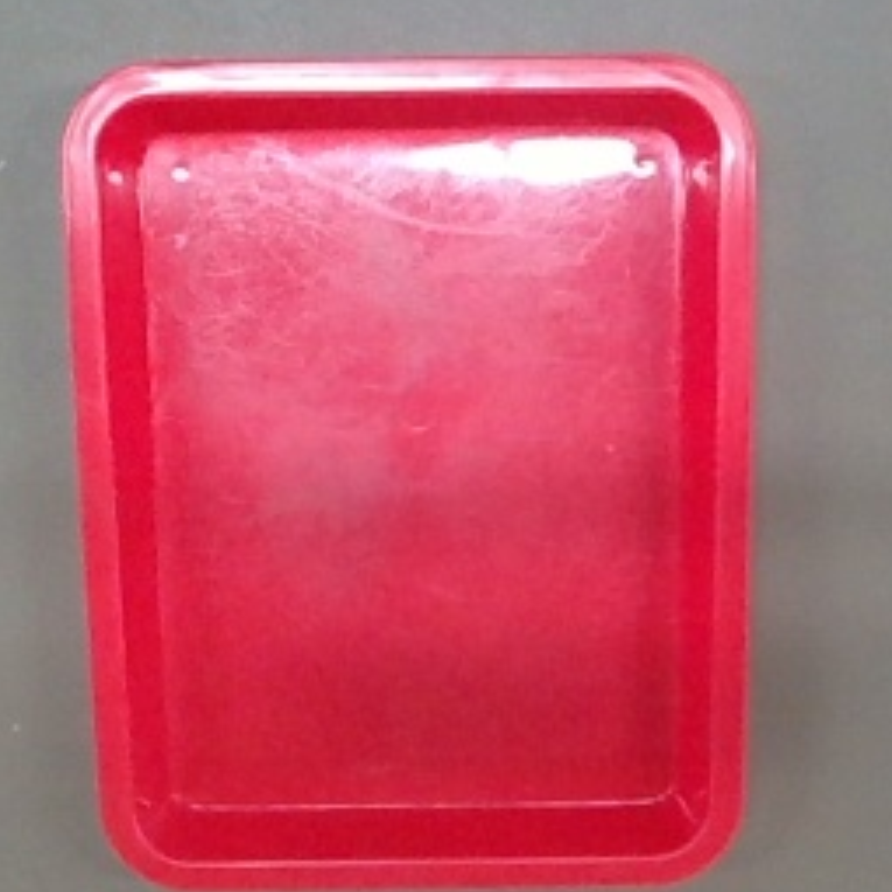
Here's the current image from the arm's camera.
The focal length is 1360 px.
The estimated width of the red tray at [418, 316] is 26 cm.
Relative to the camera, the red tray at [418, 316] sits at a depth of 55 cm.
